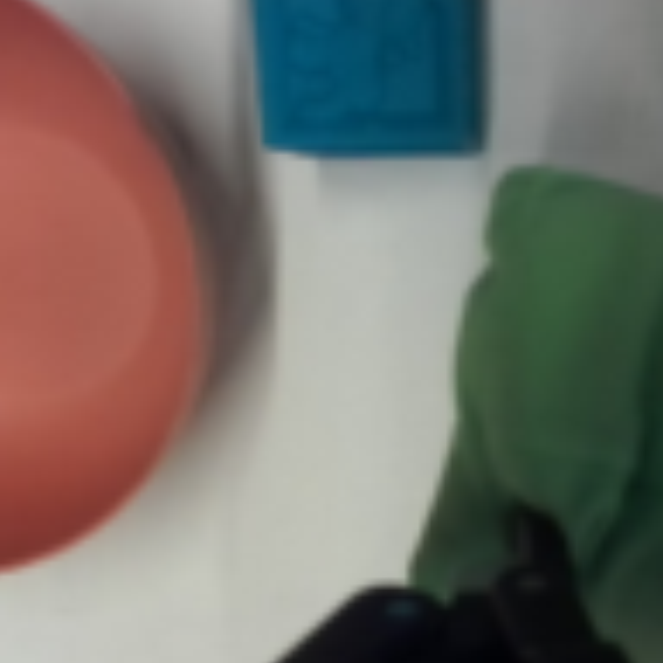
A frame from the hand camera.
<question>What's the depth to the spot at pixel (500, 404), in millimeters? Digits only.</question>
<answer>146</answer>
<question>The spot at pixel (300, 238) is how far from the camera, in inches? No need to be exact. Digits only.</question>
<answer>12</answer>
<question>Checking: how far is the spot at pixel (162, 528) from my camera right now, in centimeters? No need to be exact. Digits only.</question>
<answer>33</answer>
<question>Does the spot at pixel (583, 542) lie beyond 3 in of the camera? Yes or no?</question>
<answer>Yes</answer>
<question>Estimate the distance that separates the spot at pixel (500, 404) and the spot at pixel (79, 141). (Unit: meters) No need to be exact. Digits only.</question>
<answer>0.21</answer>
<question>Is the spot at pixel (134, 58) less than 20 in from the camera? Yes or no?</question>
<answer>Yes</answer>
